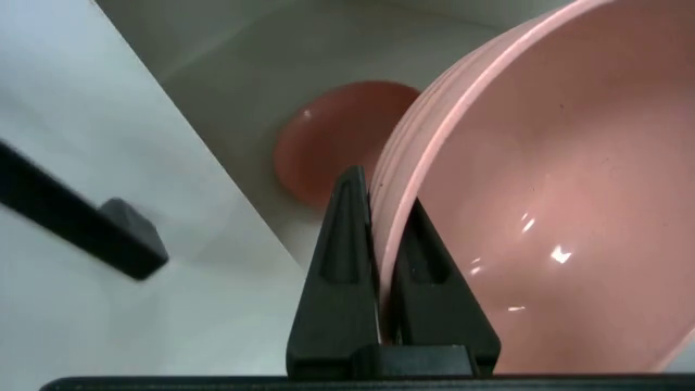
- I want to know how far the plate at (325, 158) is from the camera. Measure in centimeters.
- 36.1 centimeters.
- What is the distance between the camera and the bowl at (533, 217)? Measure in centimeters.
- 16.6 centimeters.
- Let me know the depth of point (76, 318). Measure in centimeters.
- 12.0 centimeters.
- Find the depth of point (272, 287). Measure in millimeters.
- 190 millimeters.
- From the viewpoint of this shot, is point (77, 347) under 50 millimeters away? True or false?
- False.
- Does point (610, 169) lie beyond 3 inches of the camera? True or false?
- True.
